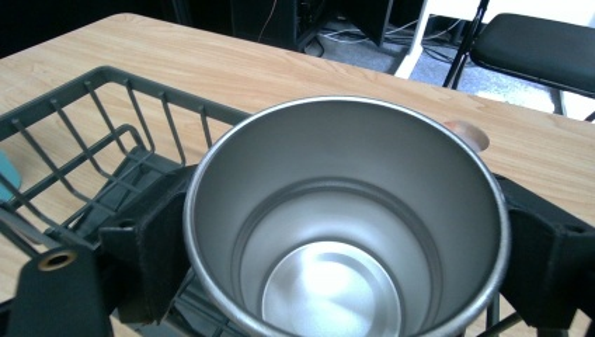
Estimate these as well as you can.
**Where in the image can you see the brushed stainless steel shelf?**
no brushed stainless steel shelf in this image

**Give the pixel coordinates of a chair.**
[540, 42]

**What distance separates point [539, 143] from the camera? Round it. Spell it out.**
twelve inches

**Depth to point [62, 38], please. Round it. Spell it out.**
seventeen inches

